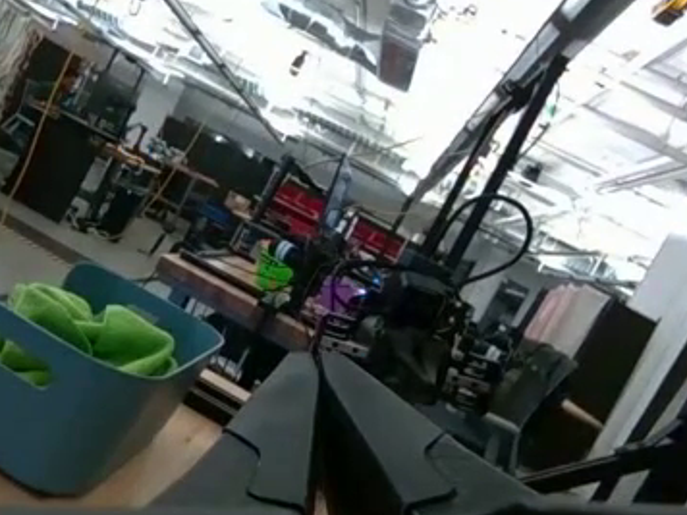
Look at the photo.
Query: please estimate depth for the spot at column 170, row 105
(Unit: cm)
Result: 566 centimetres
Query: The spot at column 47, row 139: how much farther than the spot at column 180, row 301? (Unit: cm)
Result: 349 centimetres
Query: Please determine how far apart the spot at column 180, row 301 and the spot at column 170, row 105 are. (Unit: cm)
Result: 424 centimetres
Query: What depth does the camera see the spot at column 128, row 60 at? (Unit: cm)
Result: 549 centimetres
